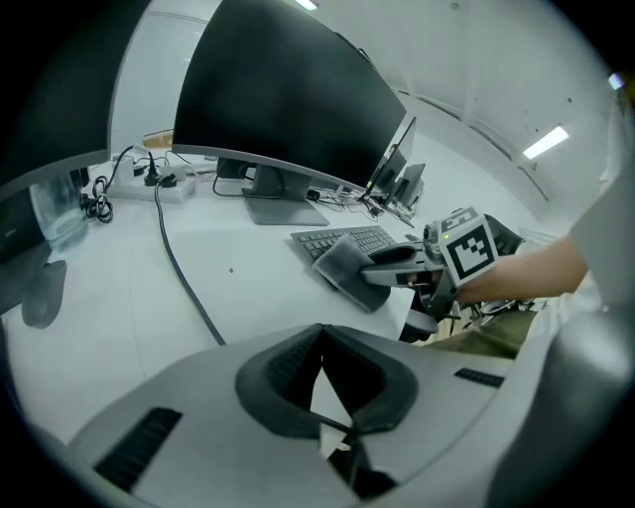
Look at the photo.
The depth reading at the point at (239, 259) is 21.0 cm.
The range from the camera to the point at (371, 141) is 36.8 cm.
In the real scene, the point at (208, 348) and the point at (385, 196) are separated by 142.8 cm, point to point.
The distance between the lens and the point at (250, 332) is 14.2 cm.
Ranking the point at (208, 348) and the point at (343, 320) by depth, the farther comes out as the point at (343, 320).
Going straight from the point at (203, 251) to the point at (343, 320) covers 23.0 cm.
